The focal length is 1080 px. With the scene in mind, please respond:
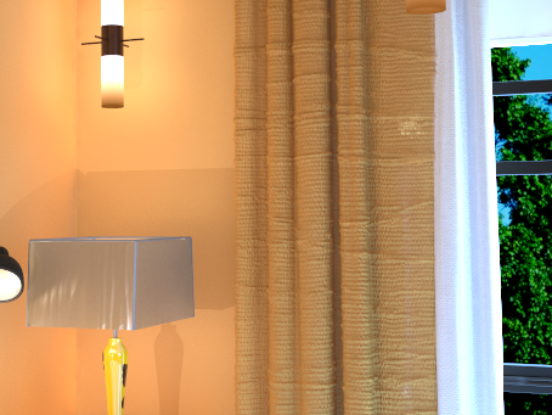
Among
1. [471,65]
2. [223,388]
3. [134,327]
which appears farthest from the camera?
[223,388]

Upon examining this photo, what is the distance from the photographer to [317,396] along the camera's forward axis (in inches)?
151

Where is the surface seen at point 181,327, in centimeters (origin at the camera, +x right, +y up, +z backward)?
(-37, -47, -426)

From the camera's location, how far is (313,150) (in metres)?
3.84

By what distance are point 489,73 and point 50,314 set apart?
1728mm

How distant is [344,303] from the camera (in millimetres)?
3816

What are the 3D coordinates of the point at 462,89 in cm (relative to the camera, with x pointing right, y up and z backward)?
(65, 41, -381)

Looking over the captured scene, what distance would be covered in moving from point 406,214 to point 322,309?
0.44 meters

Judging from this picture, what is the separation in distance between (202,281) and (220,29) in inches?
39.0

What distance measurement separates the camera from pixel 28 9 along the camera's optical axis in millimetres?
4078

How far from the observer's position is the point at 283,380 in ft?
12.7

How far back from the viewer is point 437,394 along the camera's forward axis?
3791 mm

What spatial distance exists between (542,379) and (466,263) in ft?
1.93

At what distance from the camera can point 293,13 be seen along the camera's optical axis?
3.88 meters

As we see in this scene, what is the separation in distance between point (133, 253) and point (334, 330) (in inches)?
32.0

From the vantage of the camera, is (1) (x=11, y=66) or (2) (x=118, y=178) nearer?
(1) (x=11, y=66)

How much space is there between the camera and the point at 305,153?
12.6 ft

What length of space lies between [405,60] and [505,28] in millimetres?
503

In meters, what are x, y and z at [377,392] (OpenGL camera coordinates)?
(0.35, -0.64, -3.85)

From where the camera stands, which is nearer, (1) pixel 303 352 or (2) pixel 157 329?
(1) pixel 303 352

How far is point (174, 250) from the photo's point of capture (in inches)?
152

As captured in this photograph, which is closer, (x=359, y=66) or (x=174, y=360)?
(x=359, y=66)

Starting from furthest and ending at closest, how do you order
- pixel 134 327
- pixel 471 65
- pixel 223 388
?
1. pixel 223 388
2. pixel 471 65
3. pixel 134 327
